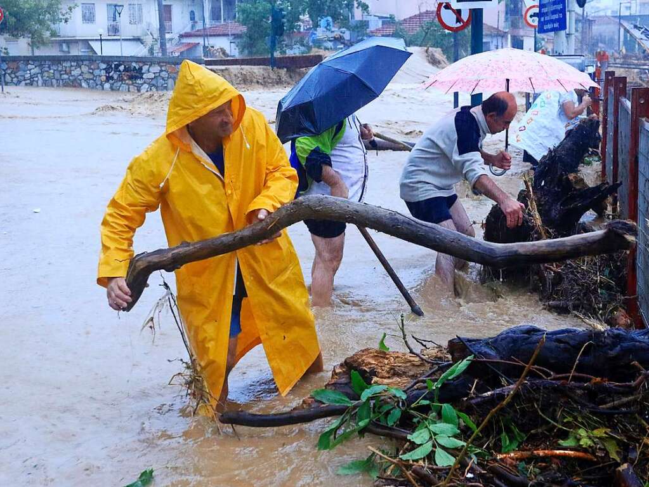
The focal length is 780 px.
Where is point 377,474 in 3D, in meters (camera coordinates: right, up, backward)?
(0.21, -0.93, -3.14)

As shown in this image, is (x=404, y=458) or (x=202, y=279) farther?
(x=202, y=279)

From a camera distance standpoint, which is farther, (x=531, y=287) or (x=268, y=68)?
(x=268, y=68)

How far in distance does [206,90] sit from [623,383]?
219 centimetres

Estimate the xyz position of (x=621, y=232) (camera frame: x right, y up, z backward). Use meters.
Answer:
(1.04, 0.04, -2.75)

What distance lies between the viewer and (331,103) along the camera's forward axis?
17.9 ft

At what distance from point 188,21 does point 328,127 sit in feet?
188

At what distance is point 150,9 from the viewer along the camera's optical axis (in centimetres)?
5678

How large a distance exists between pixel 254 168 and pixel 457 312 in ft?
8.41

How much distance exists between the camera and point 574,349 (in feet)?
10.5

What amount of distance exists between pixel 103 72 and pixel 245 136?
28218 millimetres

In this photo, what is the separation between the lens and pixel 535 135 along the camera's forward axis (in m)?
10.4

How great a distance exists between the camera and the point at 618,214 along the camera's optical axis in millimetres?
6618

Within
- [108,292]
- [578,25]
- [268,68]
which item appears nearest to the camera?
[108,292]

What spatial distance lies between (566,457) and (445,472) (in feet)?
1.53

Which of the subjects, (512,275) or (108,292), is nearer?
(108,292)

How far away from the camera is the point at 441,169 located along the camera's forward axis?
6.06 m

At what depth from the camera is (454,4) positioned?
8.39 metres

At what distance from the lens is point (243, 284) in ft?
13.3

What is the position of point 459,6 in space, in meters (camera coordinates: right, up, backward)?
(1.45, 2.54, -8.38)

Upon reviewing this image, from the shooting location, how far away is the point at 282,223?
3.41 m

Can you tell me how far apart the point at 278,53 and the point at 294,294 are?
37.9m

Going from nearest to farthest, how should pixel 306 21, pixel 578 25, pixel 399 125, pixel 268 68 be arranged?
pixel 399 125
pixel 268 68
pixel 306 21
pixel 578 25
